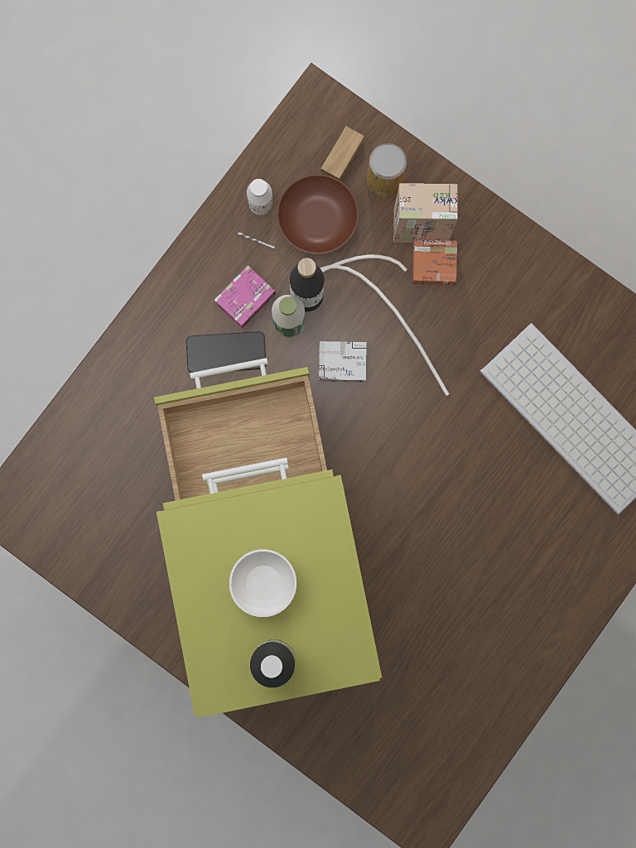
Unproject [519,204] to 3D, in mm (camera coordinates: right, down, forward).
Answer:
(475, -518, 3212)

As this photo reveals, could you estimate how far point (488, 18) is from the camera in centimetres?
326.4

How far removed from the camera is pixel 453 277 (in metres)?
2.483

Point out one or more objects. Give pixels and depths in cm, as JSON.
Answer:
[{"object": "keyboard", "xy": [568, 414], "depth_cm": 246.8}]

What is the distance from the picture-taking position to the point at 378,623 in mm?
2440

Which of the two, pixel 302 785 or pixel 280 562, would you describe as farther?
pixel 302 785

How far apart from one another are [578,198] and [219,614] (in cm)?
161.5

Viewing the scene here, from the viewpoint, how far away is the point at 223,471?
212.2 cm

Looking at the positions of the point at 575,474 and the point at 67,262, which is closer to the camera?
the point at 575,474

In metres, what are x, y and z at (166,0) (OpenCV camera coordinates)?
(-0.364, -1.014, 3.265)

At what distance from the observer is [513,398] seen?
2.474 m

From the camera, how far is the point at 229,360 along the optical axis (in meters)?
2.485

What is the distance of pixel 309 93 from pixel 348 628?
3.464ft

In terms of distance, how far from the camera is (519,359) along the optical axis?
2482mm

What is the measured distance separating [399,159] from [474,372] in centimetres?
40.7

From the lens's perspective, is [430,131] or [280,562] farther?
[430,131]

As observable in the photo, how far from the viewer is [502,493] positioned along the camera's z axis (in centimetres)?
246.8

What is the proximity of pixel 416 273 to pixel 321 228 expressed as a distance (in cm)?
19.7
